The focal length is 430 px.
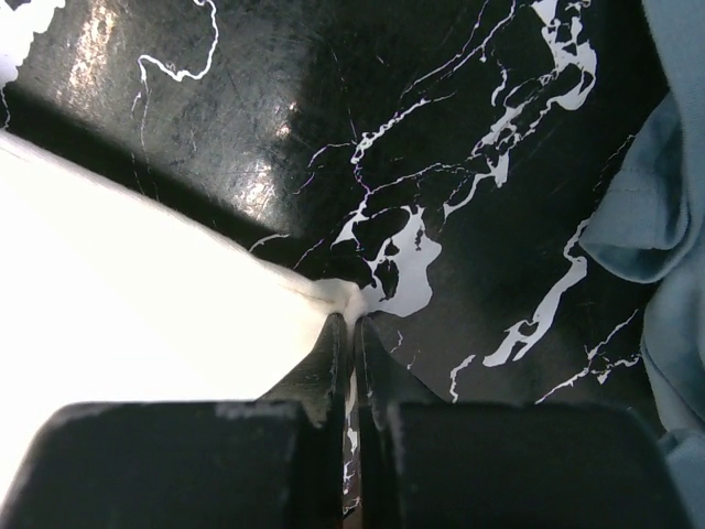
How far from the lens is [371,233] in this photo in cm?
13.8

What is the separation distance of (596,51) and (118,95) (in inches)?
5.21

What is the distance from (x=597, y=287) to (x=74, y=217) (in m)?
0.17

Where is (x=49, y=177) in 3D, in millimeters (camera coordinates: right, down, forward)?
(-88, -26, 122)

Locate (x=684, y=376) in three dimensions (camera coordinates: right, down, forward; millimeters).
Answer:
(106, 35, 138)

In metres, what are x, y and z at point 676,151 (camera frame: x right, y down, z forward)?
(0.090, -0.033, 0.119)

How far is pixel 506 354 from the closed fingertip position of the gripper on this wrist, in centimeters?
6.1

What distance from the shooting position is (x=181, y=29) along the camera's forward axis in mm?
111

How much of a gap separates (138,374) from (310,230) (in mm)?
80

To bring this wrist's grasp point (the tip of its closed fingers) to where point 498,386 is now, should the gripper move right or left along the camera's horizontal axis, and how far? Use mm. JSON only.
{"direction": "right", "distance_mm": 57}

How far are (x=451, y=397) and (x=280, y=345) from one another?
0.07 meters

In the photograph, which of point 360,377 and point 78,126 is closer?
point 360,377

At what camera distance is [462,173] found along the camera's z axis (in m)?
0.13

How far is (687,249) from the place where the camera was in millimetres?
121

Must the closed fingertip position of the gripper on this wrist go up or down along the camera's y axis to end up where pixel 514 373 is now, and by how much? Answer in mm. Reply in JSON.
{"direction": "down", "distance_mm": 21}

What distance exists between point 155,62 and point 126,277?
0.212 ft

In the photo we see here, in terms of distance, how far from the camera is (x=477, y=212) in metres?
0.14

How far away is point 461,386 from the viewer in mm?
168

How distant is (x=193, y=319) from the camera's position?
0.470ft

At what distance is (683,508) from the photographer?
0.03 metres

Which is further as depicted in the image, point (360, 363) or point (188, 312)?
point (188, 312)

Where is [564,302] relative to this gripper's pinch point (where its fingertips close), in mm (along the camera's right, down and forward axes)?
(76, -8, 4)

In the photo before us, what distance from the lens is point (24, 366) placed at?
0.15 metres

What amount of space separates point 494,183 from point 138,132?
0.11 m

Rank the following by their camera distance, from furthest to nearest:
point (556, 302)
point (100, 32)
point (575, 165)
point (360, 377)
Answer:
point (556, 302)
point (575, 165)
point (100, 32)
point (360, 377)

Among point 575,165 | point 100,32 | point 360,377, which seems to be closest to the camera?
point 360,377
